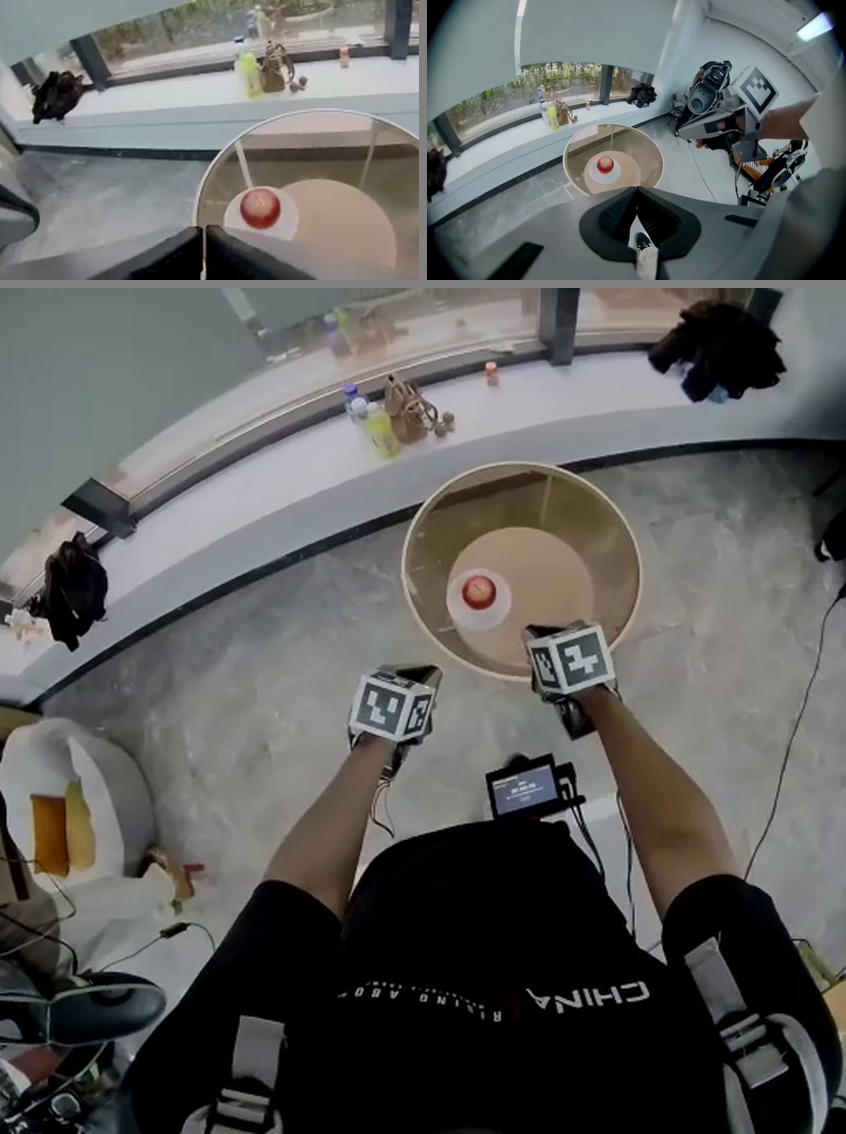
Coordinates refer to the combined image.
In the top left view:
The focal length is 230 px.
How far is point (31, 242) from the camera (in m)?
1.162
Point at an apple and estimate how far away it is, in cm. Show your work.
Pixel: (260, 208)
Endpoints: (240, 208), (280, 208)
Apparent span = 280 - 240 = 40 px
True span ~ 7.8 cm
Distance from the camera = focal length * true span / apparent span = 230 * 7.8 / 40 = 44.9 cm
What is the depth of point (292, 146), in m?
0.692
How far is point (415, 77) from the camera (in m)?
0.765
